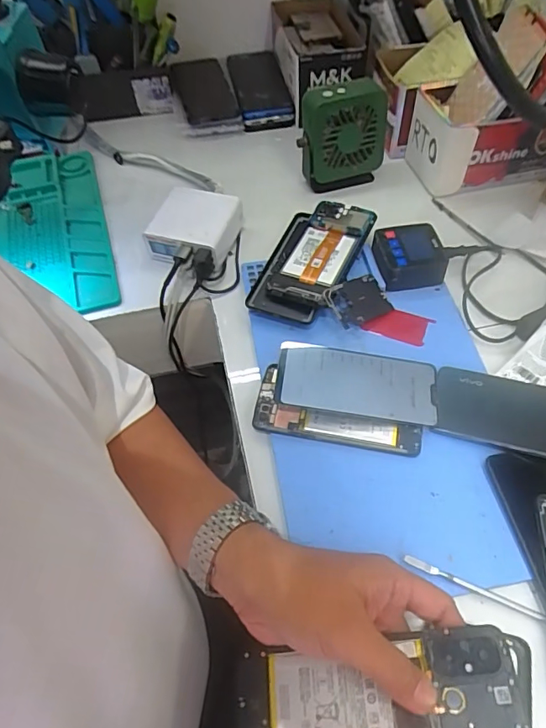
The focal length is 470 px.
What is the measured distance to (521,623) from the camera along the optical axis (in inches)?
12.84

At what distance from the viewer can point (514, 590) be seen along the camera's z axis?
339 mm

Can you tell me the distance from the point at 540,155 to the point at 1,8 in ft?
1.951

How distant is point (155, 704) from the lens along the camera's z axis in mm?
301

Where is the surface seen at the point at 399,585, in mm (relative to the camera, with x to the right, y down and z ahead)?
(78, 136, 276)

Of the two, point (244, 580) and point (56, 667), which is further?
point (244, 580)

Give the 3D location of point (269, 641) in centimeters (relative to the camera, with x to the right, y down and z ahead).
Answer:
(-0.2, 17.8, 29.0)

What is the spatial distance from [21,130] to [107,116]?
0.302 meters

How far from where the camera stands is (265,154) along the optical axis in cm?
72.5

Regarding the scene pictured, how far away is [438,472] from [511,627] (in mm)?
126

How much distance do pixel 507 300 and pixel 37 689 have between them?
533 mm

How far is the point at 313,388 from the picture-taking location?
0.418 meters

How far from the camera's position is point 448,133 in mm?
564

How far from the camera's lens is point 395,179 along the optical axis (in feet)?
2.082

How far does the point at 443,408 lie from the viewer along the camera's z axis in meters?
0.420

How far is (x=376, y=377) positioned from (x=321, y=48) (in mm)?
529

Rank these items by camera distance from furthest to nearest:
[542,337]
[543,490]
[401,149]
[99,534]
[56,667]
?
[401,149], [542,337], [543,490], [99,534], [56,667]

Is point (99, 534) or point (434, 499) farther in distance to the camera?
point (434, 499)

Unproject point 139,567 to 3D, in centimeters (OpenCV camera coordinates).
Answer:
(-8.4, 12.9, 29.5)

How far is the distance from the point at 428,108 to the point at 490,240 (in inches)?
6.99

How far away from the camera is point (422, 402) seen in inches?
16.56

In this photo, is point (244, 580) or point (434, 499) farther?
point (434, 499)

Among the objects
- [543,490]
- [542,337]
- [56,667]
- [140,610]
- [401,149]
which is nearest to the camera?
[56,667]
